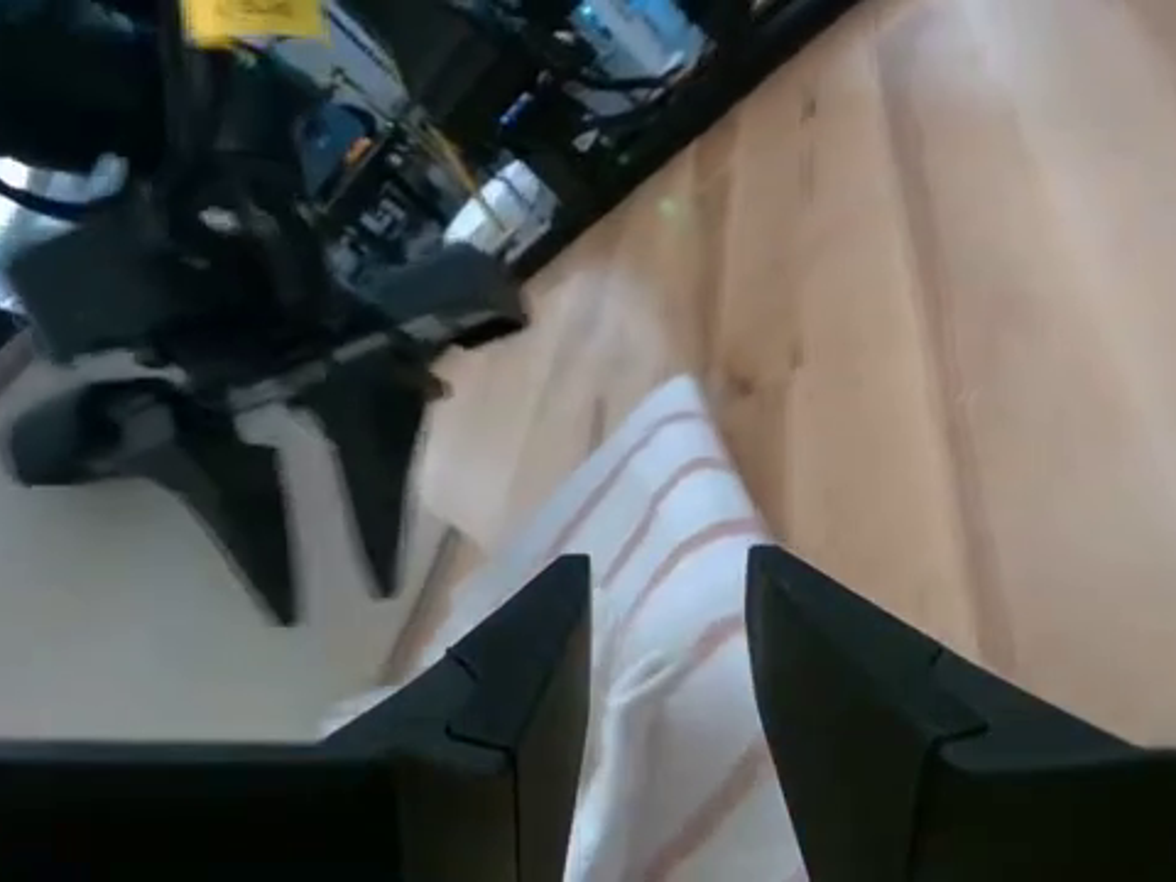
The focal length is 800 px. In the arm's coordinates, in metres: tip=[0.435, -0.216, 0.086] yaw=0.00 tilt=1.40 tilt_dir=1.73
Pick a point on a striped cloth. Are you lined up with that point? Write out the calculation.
Striped cloth: pixel (679, 819)
Where the gripper would land if lowered vertically: (994, 853)
Offset right in the image ≈ -0.073 m
Offset up in the image ≈ 0.038 m
Image right, in the arm's axes = (cos(yaw), sin(yaw)) = (cos(0.00), sin(0.00)) = (1.000, 0.000)
Image up, in the arm's axes = (-sin(yaw), cos(yaw)) = (0.000, 1.000)
Move = offset right * image right + offset up * image up = -0.073 * (1.000, 0.000) + 0.038 * (0.000, 1.000) = (-0.073, 0.038) m
Goal = tip + move = (0.435, -0.216) + (-0.073, 0.038) = (0.362, -0.178) m
Distance to move = sqrt((-0.073)^2 + 0.038^2) = 0.082 m
Lined up (within 0.02 m)? 0.082 >= 0.02, so no
